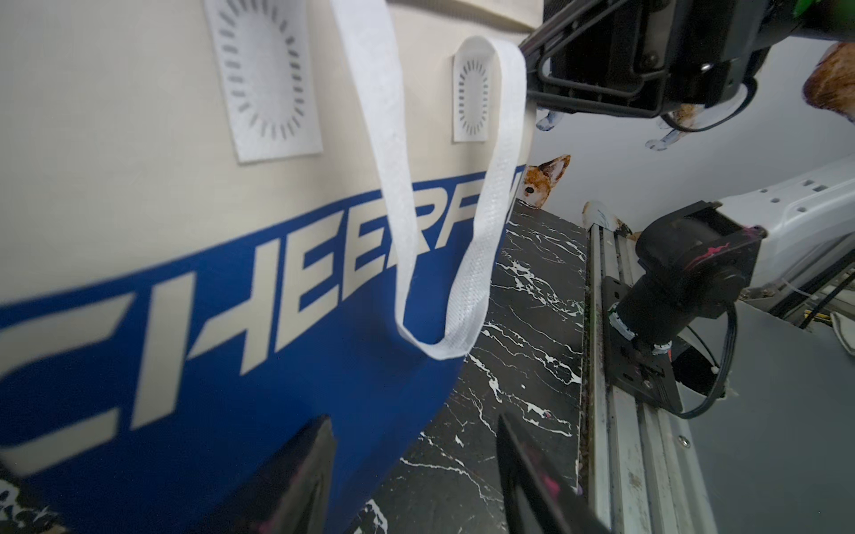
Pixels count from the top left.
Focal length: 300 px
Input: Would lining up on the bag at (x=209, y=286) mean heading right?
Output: Nope.
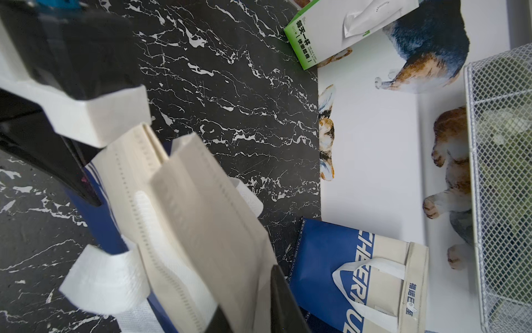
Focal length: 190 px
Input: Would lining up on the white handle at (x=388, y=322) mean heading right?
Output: Yep.
